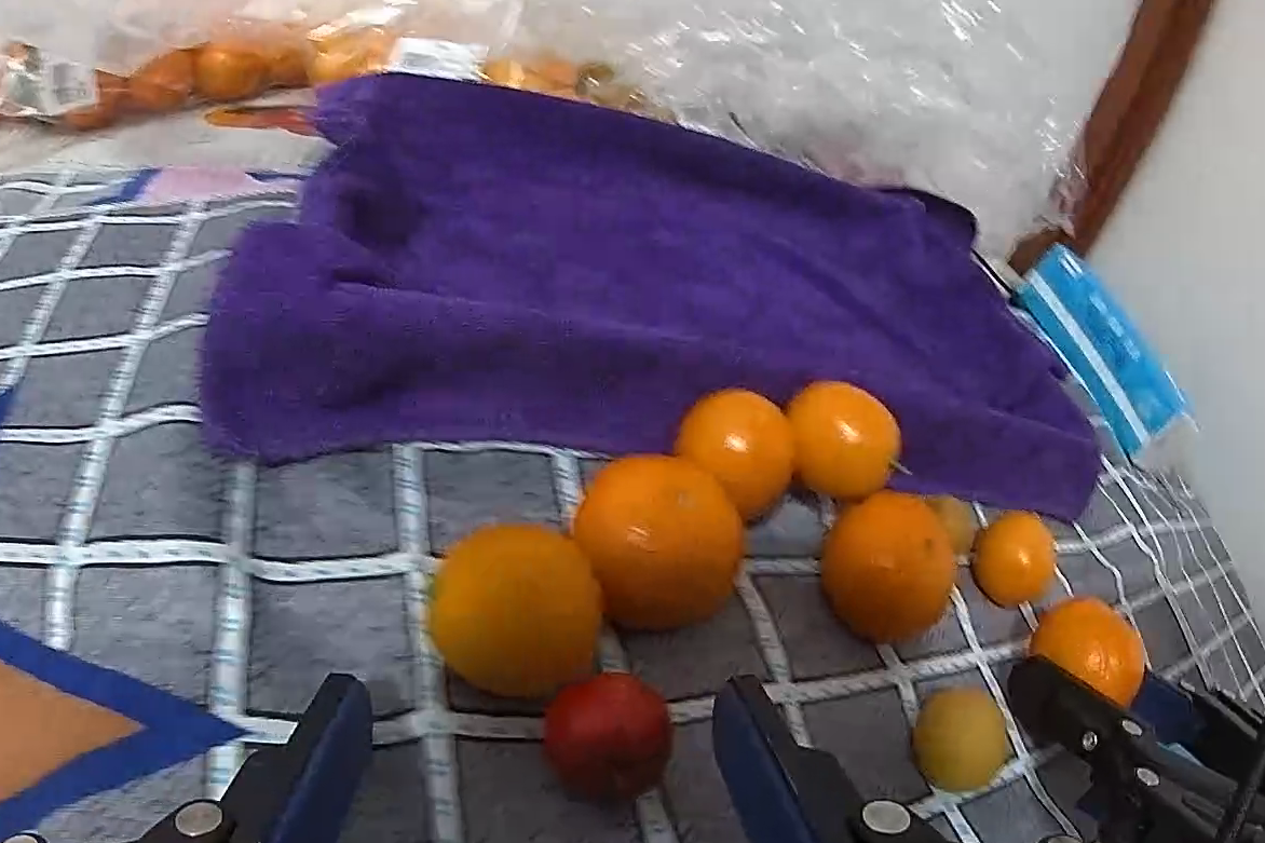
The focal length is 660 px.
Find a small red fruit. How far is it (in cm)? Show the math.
Pixel: (608, 735)
Opposite edges: (549, 765), (670, 713)
Size in pixels = √((670 − 549)² + (765 − 713)²) = 132 px
Physical size ≈ 2.4 cm
Distance = focal length × physical size ÷ size in pixels = 660 × 2.4 ÷ 132 = 12.0 cm
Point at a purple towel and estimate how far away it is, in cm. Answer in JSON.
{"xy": [620, 285], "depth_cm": 23.6}
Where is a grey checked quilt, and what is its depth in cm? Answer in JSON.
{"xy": [70, 329], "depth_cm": 16.1}
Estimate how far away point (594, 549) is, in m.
0.138
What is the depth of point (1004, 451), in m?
0.205
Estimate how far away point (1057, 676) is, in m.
0.143
